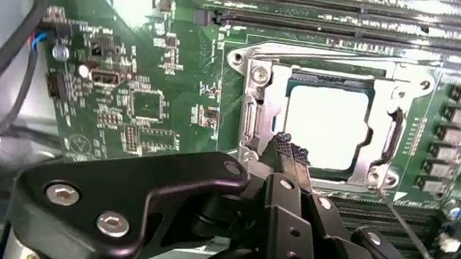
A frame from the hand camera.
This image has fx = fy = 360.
Is the cpu at pixel column 333, row 122's pixel column index in the image lower than the socket at pixel column 255, row 114's?
A) no
B) yes
Answer:
A
In the horizontal range covered by the cpu at pixel column 333, row 122 and the socket at pixel column 255, row 114, is the cpu at pixel column 333, row 122 at the right or left end?
A) left
B) right
Answer:
B
